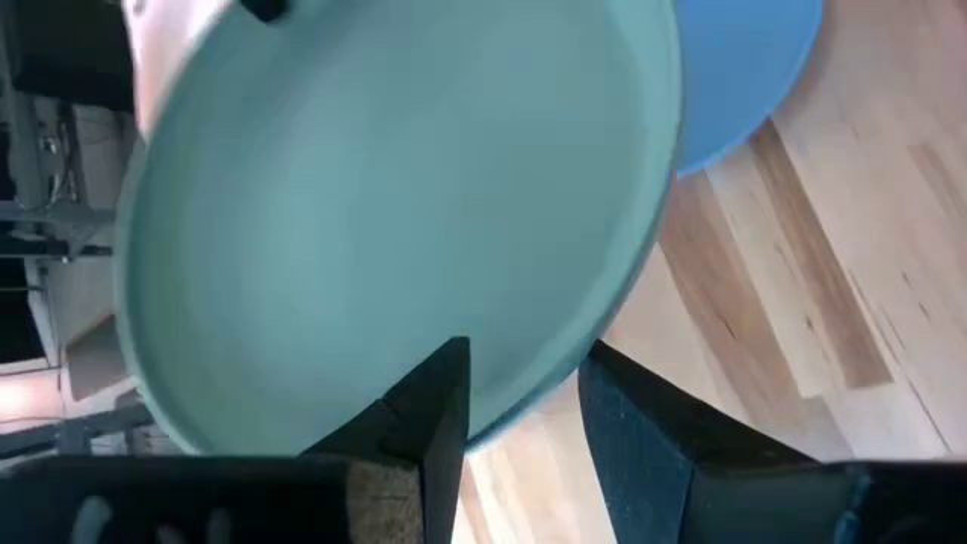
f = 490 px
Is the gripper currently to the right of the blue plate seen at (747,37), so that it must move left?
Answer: no
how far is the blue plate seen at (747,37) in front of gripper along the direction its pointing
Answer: That'd be 21.9 centimeters.
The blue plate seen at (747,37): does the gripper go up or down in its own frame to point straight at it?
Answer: The gripper should go up.
